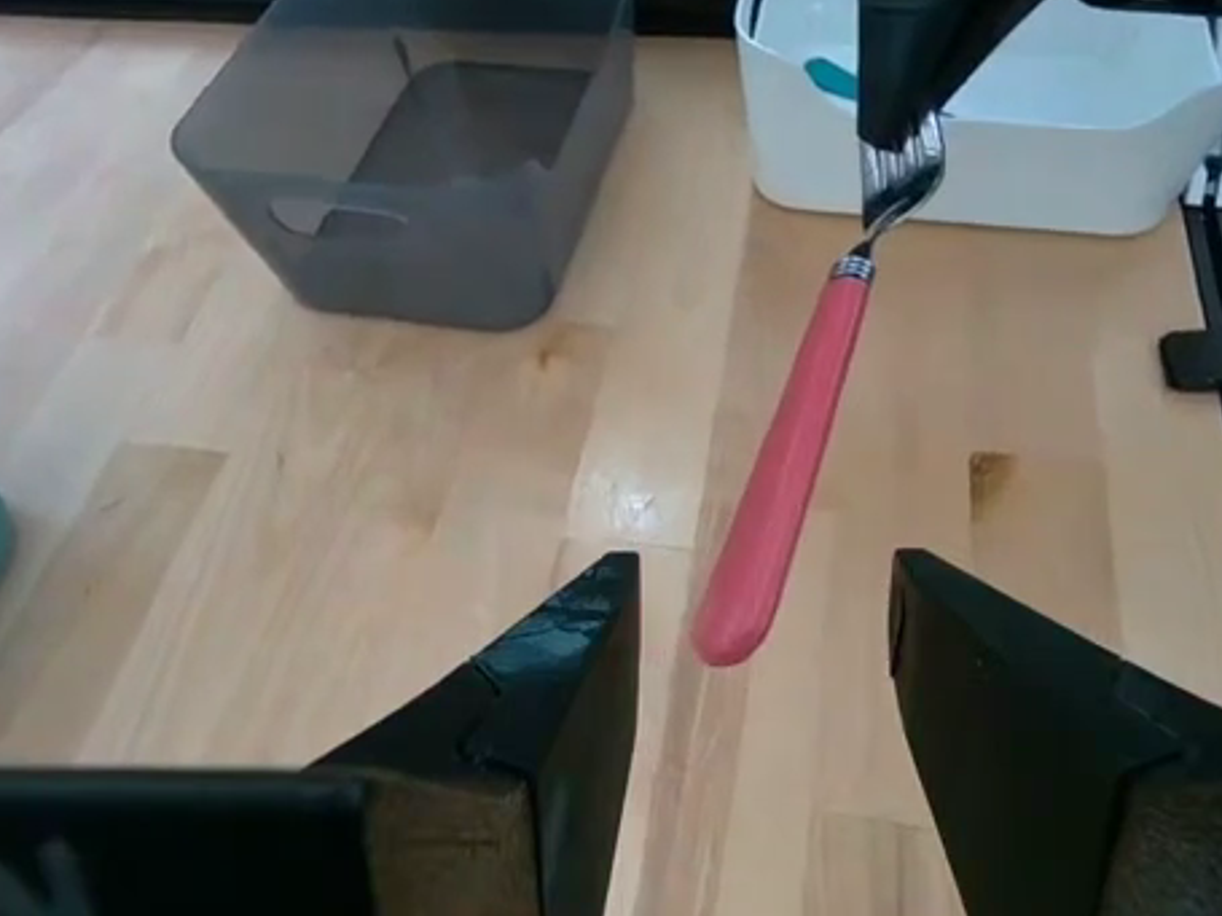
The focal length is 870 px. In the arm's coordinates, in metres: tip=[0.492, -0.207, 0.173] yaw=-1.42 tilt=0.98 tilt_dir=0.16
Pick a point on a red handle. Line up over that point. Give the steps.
Red handle: at (747, 578)
Where the gripper would land: (721, 870)
Gap right in the picture ≈ 0.002 m
Gap up in the picture ≈ 0.021 m
Picture right, in the arm's axes = (cos(yaw), sin(yaw)) = (cos(-1.42), sin(-1.42)) = (0.150, -0.989)
Picture up, in the arm's axes = (-sin(yaw), cos(yaw)) = (0.989, 0.150)
Move = gap right × picture right + gap up × picture up = 0.002 × (0.150, -0.989) + 0.021 × (0.989, 0.150) = (0.021, 0.001) m
Target = tip + move = (0.492, -0.207) + (0.021, 0.001) = (0.513, -0.206) m
Distance to move = √(0.021² + 0.001²) = 0.021 m
Lined up before the move (within 0.02 m)? 0.021 ≥ 0.02, so no
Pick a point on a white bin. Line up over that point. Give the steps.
White bin: at (1075, 143)
Where the gripper would land: (721, 870)
Gap right in the picture ≈ 0.141 m
Gap up in the picture ≈ 0.238 m
Picture right, in the arm's axes = (cos(yaw), sin(yaw)) = (cos(-1.42), sin(-1.42)) = (0.150, -0.989)
Picture up, in the arm's axes = (-sin(yaw), cos(yaw)) = (0.989, 0.150)
Move = gap right × picture right + gap up × picture up = 0.141 × (0.150, -0.989) + 0.238 × (0.989, 0.150) = (0.257, -0.104) m
Target = tip + move = (0.492, -0.207) + (0.257, -0.104) = (0.749, -0.311) m
Distance to move = √(0.257² + (-0.104)²) = 0.277 m
Lined up before the move (within 0.02 m)? 0.277 ≥ 0.02, so no
